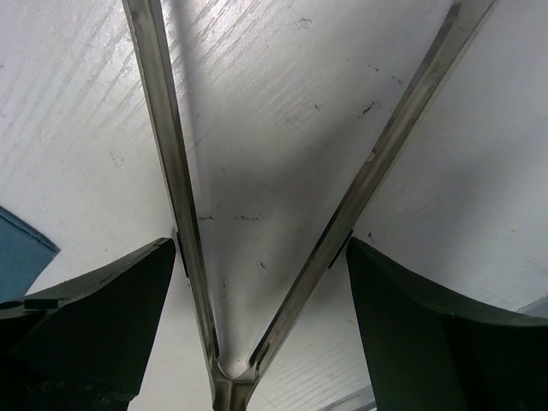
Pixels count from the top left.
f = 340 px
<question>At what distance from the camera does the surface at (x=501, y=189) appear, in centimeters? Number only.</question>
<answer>13</answer>
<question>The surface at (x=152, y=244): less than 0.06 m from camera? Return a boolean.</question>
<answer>false</answer>
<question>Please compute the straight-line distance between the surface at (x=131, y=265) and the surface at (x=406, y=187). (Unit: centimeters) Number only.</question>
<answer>11</answer>
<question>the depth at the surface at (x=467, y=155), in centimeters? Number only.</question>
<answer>13</answer>
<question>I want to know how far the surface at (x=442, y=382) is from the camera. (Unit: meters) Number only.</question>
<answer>0.07</answer>
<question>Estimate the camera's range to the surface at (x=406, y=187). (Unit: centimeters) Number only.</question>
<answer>13</answer>
